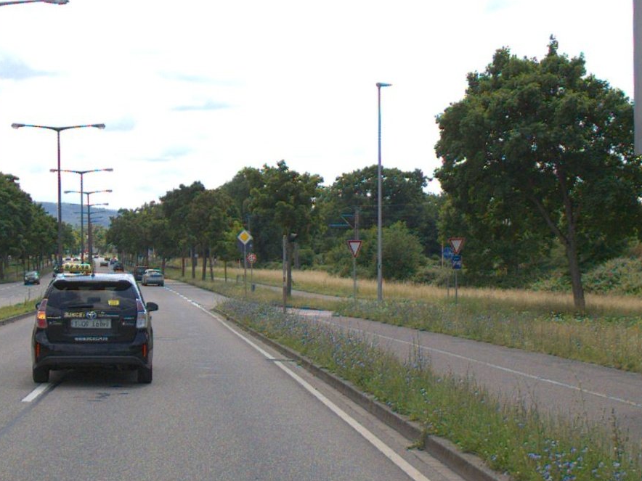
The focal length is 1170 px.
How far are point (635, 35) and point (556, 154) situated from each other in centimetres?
4340

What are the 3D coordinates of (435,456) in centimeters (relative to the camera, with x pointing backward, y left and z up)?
(-1041, -100, -181)

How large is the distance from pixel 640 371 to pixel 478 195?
3462cm

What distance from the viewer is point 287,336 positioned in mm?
25759

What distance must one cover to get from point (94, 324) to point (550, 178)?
37872mm

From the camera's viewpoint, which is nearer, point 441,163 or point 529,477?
point 529,477

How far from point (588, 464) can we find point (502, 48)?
4586 centimetres

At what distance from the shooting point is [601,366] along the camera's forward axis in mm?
17581

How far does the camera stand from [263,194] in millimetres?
70429

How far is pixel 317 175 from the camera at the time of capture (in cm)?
7386

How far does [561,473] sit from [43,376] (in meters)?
9.73

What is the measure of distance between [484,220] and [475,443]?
47.9 metres

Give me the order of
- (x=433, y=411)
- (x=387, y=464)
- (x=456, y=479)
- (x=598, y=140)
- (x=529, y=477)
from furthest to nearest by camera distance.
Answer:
(x=598, y=140), (x=433, y=411), (x=387, y=464), (x=456, y=479), (x=529, y=477)

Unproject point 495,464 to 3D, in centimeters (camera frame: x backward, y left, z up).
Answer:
(-912, -133, -164)

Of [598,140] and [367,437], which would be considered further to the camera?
[598,140]

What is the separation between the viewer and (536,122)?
49750 millimetres

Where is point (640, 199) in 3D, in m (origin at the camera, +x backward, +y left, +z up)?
(-48.80, -12.79, 1.57)

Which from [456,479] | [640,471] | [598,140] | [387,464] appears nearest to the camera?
[640,471]

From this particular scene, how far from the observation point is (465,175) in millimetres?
51416

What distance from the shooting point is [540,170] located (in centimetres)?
5163

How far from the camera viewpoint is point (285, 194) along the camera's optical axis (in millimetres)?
70732

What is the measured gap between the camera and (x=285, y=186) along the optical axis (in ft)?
231

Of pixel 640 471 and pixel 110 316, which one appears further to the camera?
pixel 110 316
